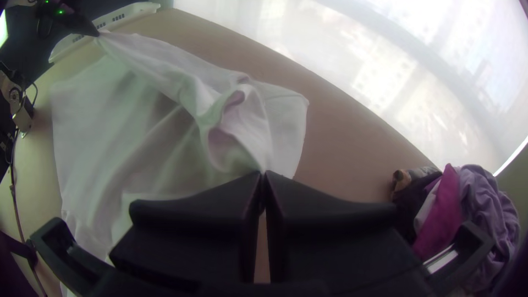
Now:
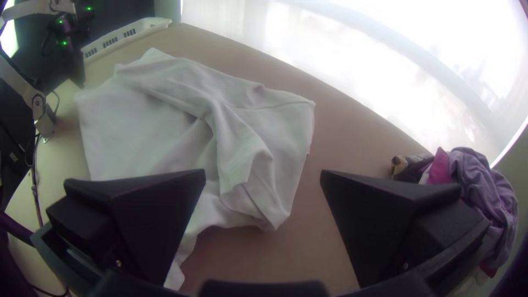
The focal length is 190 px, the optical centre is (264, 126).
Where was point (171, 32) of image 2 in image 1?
[159, 17]
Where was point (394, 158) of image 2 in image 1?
[397, 172]
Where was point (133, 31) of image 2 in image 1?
[122, 16]
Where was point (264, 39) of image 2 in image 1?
[258, 27]
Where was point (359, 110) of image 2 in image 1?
[358, 110]
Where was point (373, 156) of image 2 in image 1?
[372, 164]
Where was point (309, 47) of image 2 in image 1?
[306, 38]
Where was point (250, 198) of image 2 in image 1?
hidden
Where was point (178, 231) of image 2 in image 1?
on the gripper
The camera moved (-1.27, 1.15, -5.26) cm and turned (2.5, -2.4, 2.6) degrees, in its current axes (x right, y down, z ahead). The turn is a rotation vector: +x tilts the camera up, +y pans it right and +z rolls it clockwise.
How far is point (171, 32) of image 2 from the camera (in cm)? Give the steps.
Same point in image 1: (159, 17)
Lens distortion: too large to triangulate
Depth ≈ 65.5 cm
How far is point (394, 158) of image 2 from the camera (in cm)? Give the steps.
Same point in image 1: (397, 172)
Lens distortion: too large to triangulate
Depth ≈ 30.4 cm
